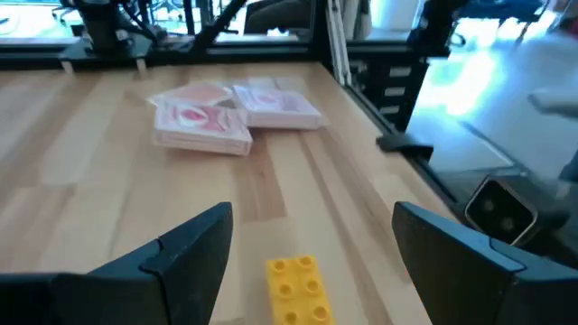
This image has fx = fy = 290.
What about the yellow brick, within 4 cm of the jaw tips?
no
